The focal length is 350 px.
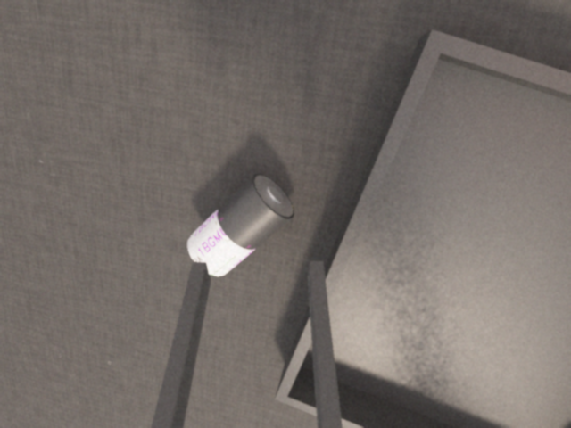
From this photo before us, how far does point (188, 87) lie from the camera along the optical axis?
0.200m

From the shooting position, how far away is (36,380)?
13.52 inches

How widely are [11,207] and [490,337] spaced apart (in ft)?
1.154

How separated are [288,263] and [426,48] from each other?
5.77 inches

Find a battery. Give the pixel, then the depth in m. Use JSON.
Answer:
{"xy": [241, 225], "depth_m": 0.190}

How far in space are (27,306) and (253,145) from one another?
0.855 feet

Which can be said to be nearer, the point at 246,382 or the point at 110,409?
the point at 246,382

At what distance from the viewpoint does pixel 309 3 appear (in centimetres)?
17.2

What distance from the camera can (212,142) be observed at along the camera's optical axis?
0.210 metres

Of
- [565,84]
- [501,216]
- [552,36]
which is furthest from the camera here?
[501,216]

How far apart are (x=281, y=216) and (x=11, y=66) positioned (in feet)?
0.651

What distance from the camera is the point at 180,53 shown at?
194 millimetres

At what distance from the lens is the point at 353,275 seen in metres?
0.221

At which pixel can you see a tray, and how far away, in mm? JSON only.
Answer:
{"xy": [455, 253], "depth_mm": 202}

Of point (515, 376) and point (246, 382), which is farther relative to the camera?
point (246, 382)

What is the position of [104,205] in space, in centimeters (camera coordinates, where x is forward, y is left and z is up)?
(24.5, 12.8, 0.6)

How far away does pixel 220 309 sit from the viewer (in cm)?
25.9

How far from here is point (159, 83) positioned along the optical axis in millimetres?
203

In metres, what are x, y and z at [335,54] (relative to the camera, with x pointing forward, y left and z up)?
(0.178, -0.026, 0.082)
